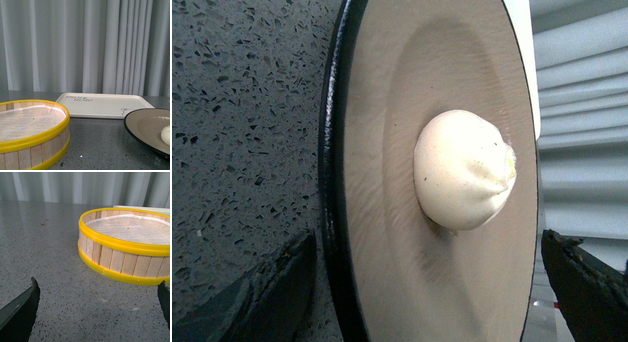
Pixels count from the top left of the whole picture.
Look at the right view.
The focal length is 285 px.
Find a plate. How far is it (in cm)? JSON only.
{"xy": [378, 178], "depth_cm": 8.2}
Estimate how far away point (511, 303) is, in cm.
18.2
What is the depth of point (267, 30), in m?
0.100
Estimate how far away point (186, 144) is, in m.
0.078
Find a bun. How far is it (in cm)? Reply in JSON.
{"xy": [464, 168], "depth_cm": 11.2}
